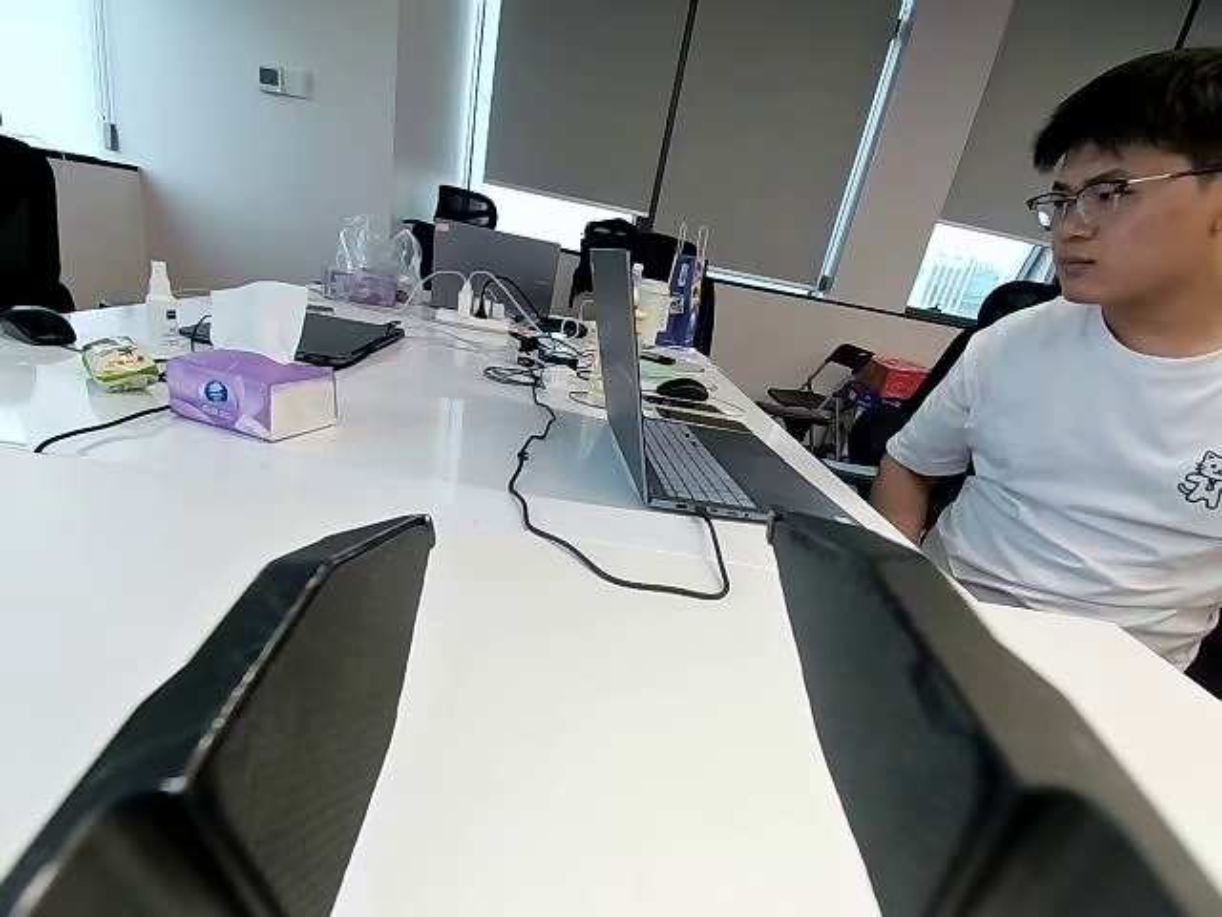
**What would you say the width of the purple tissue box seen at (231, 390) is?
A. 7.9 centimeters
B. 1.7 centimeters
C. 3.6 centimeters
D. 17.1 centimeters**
A.

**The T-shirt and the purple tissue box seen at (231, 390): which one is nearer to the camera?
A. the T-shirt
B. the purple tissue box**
B.

